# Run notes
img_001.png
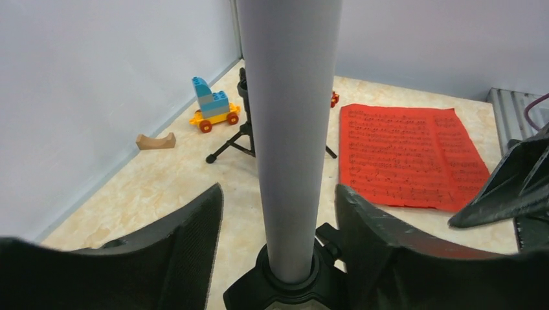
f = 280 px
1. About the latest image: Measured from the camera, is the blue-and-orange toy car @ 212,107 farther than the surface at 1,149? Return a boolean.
True
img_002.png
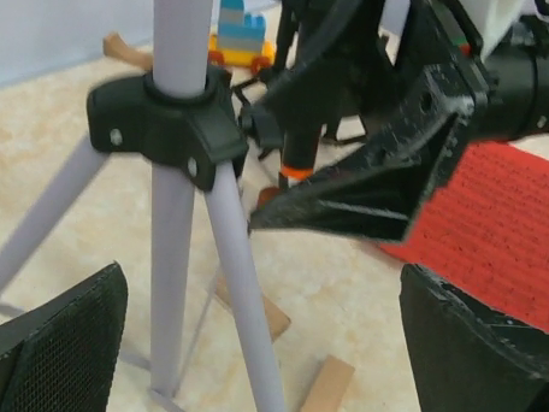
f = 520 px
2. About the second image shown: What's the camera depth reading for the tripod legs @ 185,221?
22.7 cm
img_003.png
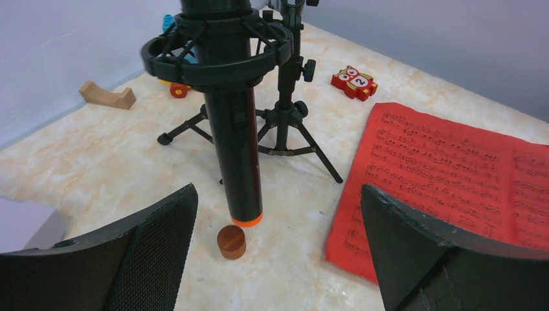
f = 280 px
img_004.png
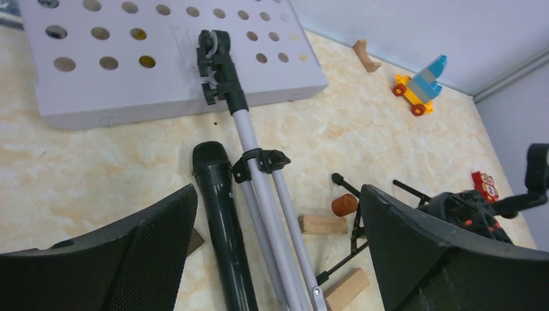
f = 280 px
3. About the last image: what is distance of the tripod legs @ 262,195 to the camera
30.2 cm
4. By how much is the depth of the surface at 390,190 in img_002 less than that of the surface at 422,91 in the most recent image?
38.0 cm
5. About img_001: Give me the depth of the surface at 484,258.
4.4 cm
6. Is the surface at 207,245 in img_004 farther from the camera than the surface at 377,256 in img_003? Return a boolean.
True
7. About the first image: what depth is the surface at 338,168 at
54.9 cm
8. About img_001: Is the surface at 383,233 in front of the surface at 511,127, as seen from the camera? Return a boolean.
True
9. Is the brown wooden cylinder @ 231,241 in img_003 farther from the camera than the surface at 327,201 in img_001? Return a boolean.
False
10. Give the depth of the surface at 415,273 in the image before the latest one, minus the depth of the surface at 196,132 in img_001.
-55.3 cm
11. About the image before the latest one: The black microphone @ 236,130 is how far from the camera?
20.3 cm
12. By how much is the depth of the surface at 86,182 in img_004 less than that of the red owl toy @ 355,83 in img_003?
17.0 cm
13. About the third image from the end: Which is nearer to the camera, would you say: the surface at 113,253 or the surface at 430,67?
The surface at 430,67
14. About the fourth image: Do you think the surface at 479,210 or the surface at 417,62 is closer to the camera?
The surface at 479,210
